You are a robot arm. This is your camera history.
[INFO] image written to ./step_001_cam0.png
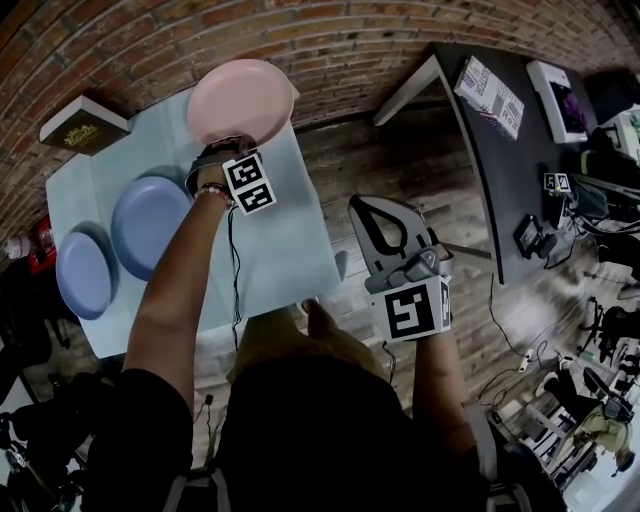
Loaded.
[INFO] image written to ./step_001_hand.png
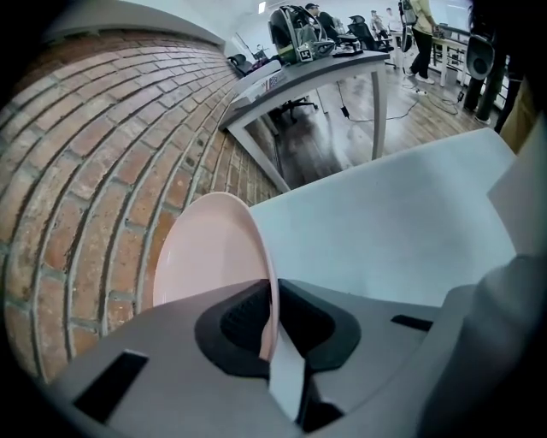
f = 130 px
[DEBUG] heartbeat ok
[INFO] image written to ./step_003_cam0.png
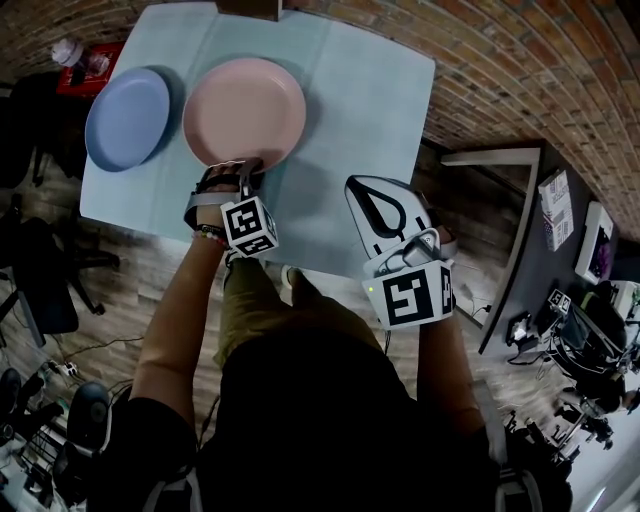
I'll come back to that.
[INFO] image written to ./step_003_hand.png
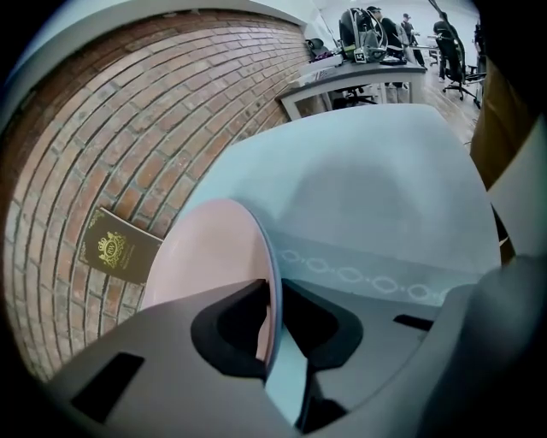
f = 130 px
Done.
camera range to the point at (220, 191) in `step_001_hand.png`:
42.8 cm
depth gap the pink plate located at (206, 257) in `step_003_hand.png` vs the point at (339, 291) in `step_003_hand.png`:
8.9 cm
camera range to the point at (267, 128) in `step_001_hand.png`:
135.9 cm
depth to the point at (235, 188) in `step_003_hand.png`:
25.3 cm
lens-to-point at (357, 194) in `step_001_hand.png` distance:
11.0 cm
